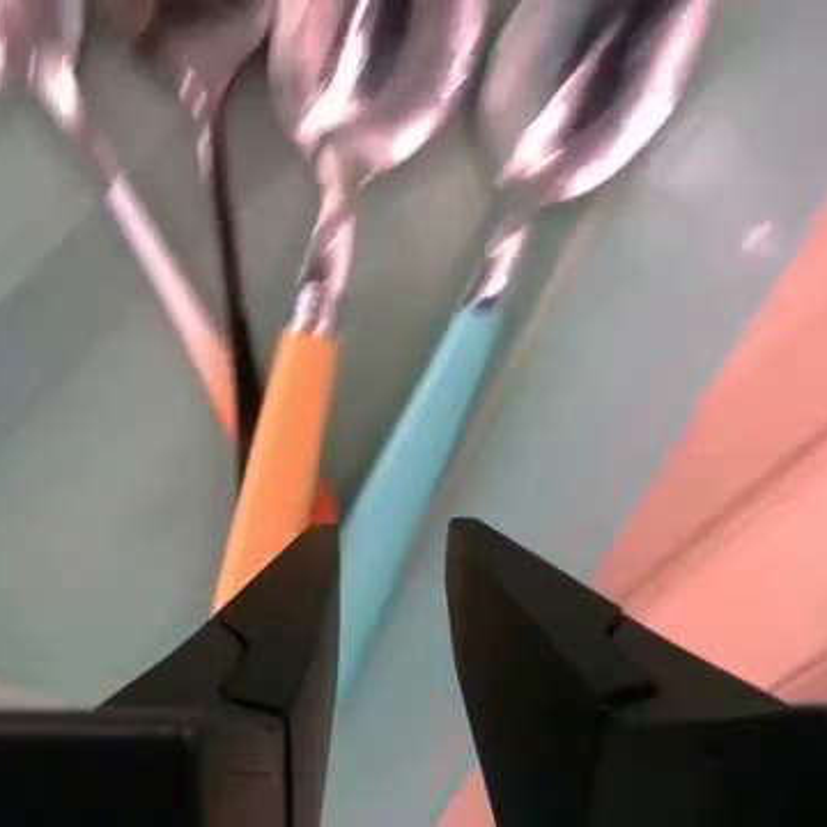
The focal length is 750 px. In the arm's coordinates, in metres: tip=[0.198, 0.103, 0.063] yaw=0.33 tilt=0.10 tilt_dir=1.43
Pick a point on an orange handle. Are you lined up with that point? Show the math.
Orange handle: at (286, 426)
Going straight down, the gripper lands at: (353, 419)
Error right in the image: about -0.016 m
Error up in the image: about 0.002 m
Image right, in the arm's axes = (cos(yaw), sin(yaw)) = (cos(0.33), sin(0.33)) = (0.946, 0.324)
Image up, in the arm's axes = (-sin(yaw), cos(yaw)) = (-0.324, 0.946)
Move = error right * image right + error up * image up = -0.016 * (0.946, 0.324) + 0.002 * (-0.324, 0.946) = (-0.016, -0.003) m
Goal = tip + move = (0.198, 0.103) + (-0.016, -0.003) = (0.182, 0.100) m
Length of the move = sqrt((-0.016)^2 + (-0.003)^2) = 0.016 m
Lined up (within 0.02 m)? 0.016 < 0.02, so yes
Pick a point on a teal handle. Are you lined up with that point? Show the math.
Teal handle: at (433, 398)
Going straight down, the gripper lands at: (353, 419)
Error right in the image: about 0.018 m
Error up in the image: about 0.006 m
Image right, in the arm's axes = (cos(yaw), sin(yaw)) = (cos(0.33), sin(0.33)) = (0.946, 0.324)
Image up, in the arm's axes = (-sin(yaw), cos(yaw)) = (-0.324, 0.946)
Move = error right * image right + error up * image up = 0.018 * (0.946, 0.324) + 0.006 * (-0.324, 0.946) = (0.015, 0.012) m
Goal = tip + move = (0.198, 0.103) + (0.015, 0.012) = (0.213, 0.115) m
Length of the move = sqrt(0.015^2 + 0.012^2) = 0.019 m
Lined up (within 0.02 m)? 0.019 < 0.02, so yes
